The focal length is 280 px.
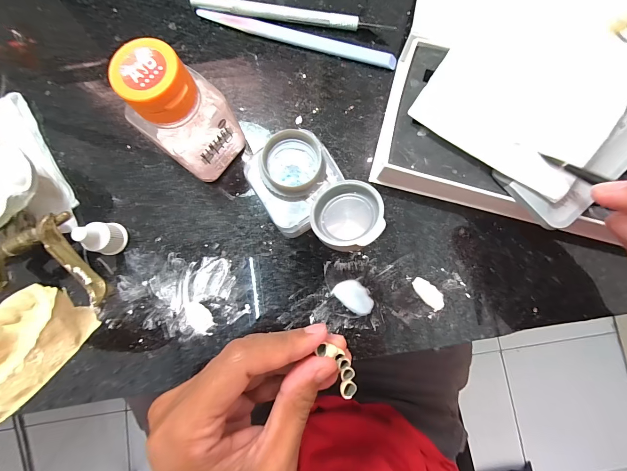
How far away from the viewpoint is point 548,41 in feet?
0.555

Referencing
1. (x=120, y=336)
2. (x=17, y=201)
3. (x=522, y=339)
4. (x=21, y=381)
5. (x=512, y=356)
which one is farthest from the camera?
(x=512, y=356)

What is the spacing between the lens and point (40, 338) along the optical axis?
0.370 feet

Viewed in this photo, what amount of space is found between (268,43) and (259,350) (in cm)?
19.8

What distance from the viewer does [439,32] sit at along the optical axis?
175 mm

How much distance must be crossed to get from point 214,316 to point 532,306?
0.199 meters

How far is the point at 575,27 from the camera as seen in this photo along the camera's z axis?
0.168 m

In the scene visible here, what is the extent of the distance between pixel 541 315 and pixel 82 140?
0.315 meters

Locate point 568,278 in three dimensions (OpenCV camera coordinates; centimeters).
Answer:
(16.2, 2.7, 17.7)

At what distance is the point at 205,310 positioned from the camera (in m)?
0.173

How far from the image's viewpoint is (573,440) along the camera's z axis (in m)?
0.980

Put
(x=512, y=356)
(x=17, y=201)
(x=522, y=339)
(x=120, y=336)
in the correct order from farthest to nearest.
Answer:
(x=512, y=356), (x=522, y=339), (x=120, y=336), (x=17, y=201)

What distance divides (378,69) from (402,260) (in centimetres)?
13.2

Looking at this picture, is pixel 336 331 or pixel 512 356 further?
pixel 512 356

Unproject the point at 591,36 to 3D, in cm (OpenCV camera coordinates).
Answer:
(16.3, -11.6, 16.4)

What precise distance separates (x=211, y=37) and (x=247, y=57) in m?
0.029

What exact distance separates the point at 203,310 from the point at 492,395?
3.471 ft

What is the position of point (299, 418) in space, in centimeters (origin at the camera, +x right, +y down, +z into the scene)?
(-0.7, 8.9, 13.6)

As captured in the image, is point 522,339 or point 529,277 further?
point 522,339

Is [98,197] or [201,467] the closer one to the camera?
[201,467]

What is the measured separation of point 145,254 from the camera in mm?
177

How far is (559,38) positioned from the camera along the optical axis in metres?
0.168

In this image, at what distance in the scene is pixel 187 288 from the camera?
17.5 centimetres
